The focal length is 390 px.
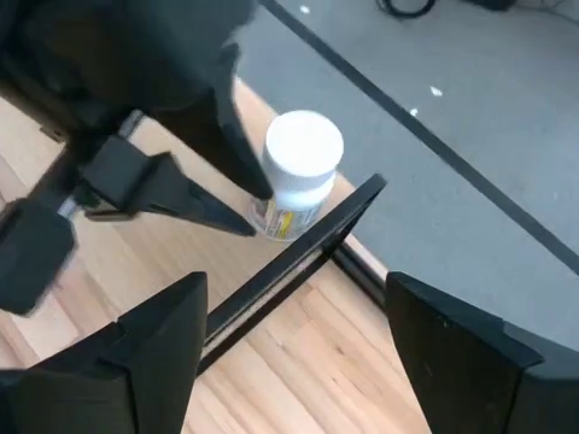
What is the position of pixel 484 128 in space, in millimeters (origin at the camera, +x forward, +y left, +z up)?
(1720, -825, 377)

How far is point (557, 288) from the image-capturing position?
1456 mm

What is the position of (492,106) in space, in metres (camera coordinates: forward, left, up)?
(1.782, -0.892, 0.486)

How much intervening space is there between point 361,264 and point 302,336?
10.1 centimetres

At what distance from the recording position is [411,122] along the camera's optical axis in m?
1.673

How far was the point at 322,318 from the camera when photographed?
425mm

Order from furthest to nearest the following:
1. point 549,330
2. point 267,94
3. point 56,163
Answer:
point 267,94 → point 549,330 → point 56,163

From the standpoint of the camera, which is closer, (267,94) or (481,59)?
(267,94)

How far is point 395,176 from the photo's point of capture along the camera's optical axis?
1.547 metres

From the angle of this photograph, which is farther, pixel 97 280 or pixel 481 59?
pixel 481 59

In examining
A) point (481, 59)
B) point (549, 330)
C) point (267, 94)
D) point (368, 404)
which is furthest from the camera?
point (481, 59)

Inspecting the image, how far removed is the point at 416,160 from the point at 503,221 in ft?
1.294

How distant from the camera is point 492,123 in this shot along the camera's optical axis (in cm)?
174.2

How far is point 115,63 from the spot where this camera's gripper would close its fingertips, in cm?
8.9

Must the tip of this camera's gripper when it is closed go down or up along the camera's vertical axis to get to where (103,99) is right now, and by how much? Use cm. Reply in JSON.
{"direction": "up", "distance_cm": 6.2}

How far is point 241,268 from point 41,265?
165 millimetres

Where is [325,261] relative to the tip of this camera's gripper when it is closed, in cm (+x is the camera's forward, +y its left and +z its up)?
(33.9, -3.6, -3.1)

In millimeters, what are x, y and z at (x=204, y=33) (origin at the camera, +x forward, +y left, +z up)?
(112, 25, 53)

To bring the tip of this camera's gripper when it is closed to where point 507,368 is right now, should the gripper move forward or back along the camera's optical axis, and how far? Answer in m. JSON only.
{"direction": "back", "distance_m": 0.046}

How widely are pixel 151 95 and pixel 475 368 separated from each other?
0.381ft

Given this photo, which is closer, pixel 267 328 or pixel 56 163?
pixel 56 163

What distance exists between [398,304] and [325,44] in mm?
1882

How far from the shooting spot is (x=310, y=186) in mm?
224

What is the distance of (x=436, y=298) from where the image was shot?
89mm

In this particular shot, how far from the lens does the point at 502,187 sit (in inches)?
63.33

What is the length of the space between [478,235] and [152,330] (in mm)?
1601

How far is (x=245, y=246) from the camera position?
0.941 feet
